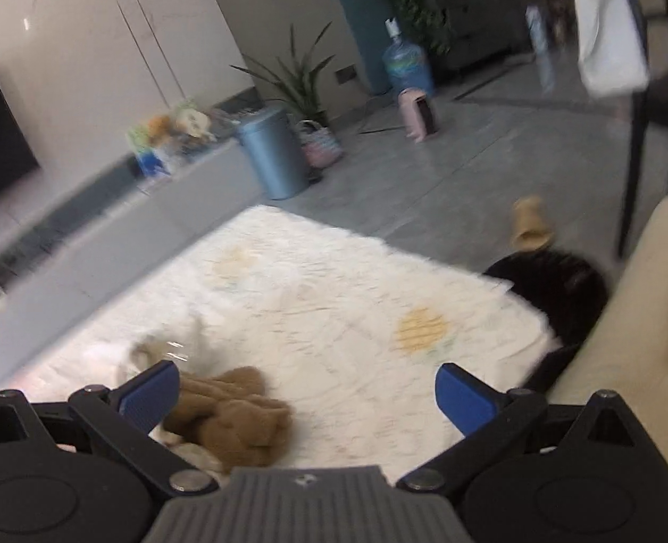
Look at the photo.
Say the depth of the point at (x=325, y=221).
Somewhere near 1.45 meters.
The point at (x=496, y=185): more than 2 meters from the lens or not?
no
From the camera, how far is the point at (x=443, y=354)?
Roughly 0.31 meters.
